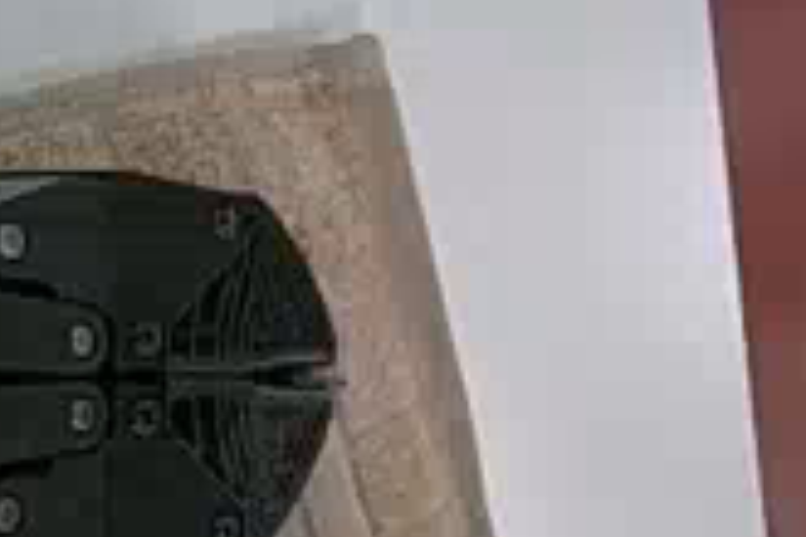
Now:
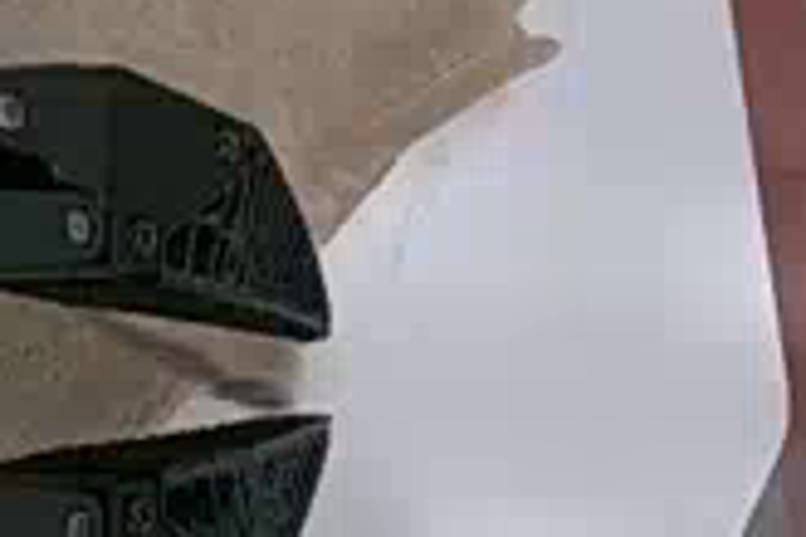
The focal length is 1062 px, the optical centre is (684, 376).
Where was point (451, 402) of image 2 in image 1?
out of view
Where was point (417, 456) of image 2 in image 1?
out of view
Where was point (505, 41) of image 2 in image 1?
out of view
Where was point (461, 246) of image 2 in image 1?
out of view
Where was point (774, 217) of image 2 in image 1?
out of view
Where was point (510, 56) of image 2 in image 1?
out of view
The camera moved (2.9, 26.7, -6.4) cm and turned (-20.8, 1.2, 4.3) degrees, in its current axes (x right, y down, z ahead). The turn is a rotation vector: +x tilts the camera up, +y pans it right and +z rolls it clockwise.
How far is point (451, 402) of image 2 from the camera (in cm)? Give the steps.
In image 1: out of view, so can't triangulate
Depth by eye ≈ 48.4 cm
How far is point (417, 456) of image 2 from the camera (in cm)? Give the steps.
In image 1: out of view, so can't triangulate
Depth by eye ≈ 46.9 cm
